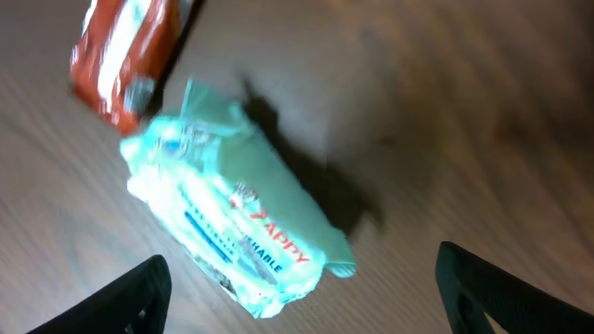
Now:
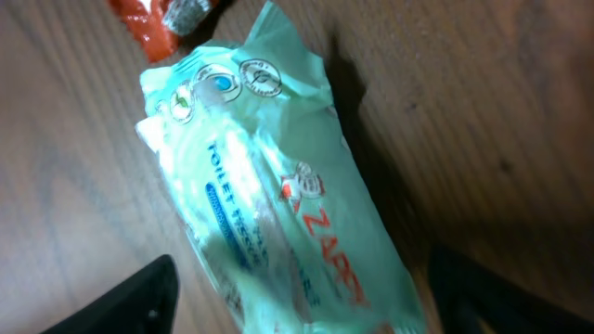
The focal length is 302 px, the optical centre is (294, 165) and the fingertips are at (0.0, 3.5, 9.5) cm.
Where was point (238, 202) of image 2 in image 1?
[207, 218]
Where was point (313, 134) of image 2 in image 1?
[245, 157]
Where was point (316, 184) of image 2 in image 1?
[250, 193]
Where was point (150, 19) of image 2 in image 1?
[115, 111]
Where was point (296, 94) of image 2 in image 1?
[224, 136]
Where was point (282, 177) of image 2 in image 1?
[228, 195]
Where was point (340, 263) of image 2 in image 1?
[281, 238]
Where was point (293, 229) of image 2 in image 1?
[246, 225]
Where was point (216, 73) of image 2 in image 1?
[168, 141]
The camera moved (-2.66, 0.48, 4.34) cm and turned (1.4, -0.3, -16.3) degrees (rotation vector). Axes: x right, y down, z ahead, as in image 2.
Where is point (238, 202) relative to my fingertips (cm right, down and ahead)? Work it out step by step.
Same point in image 1: (207, 218)
Lens distortion: small
Without the rotation = (207, 218) rotated by (-1.4, 0.3, 16.3) degrees = (196, 199)
Disparity in x = 196 - 238 = -42 px
Pixels from centre = 196 - 294 = -98 px
Depth = (focal length * move right - pixels from centre * move ahead) / disparity = (302 * (-2.66) - (-98) * 4.34) / (-42) = (-803.32 - (-425.32)) / (-42) = -378 / (-42) = 9.0 cm
Right of the camera = (x - centre x) * depth / focal length = (238 - 294) * 9.0 / 302 = -1.7 cm
Down from the camera = (y - centre y) * depth / focal length = (202 - 165) * 9.0 / 302 = 1.1 cm
From the fingertips = (right, down, depth) - fingertips = (-1.7, 1.1, 9.0) - (0.0, 3.5, 9.5) = (-1.7, -2.4, -0.5) cm
Between the fingers? no
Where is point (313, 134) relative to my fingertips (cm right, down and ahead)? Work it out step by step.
Same point in image 1: (245, 157)
Lens distortion: small
Without the rotation = (245, 157) rotated by (-1.4, 0.3, 16.3) degrees = (250, 151)
Disparity in x = 250 - 313 = -63 px
Pixels from centre = 250 - 294 = -44 px
Depth = (focal length * move right - pixels from centre * move ahead) / disparity = (302 * (-2.66) - (-44) * 4.34) / (-63) = (-803.32 - (-190.96)) / (-63) = -612.36 / (-63) = 9.7 cm
Right of the camera = (x - centre x) * depth / focal length = (313 - 294) * 9.7 / 302 = 0.6 cm
Down from the camera = (y - centre y) * depth / focal length = (134 - 165) * 9.7 / 302 = -1.0 cm
From the fingertips = (right, down, depth) - fingertips = (0.6, -1.0, 9.7) - (0.0, 3.5, 9.5) = (0.6, -4.5, 0.2) cm
Between the fingers? no
